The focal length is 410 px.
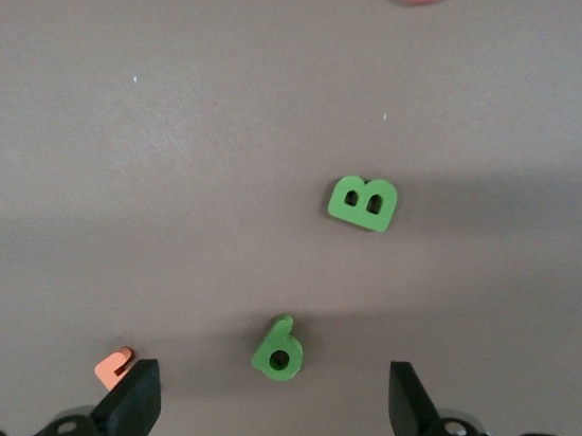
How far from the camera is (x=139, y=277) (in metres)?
0.22

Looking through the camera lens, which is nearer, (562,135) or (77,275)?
(562,135)

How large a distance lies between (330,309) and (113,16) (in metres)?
0.18

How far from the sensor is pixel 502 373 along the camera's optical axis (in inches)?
8.60

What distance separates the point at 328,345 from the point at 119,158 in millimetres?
149

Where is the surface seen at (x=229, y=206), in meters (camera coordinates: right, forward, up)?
(-0.032, 0.216, 0.006)

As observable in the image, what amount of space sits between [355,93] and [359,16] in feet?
0.12

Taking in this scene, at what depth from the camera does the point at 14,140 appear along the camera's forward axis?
0.22 meters

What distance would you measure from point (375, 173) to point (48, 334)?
202 mm

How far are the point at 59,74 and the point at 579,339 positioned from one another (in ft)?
1.00

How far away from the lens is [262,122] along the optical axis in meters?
0.21

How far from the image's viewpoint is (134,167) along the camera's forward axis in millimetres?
216

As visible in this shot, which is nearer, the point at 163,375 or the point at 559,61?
the point at 559,61

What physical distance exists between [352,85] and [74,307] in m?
0.19

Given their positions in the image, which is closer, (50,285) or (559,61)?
(559,61)

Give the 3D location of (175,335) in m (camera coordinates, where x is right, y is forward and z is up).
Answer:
(-0.064, 0.227, -0.066)

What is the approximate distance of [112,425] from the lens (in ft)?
0.38

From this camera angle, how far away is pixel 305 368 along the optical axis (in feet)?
0.74

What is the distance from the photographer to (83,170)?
0.714ft

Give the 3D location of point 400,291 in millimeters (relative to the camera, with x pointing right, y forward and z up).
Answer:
(58, 216, -39)

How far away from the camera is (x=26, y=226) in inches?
8.78
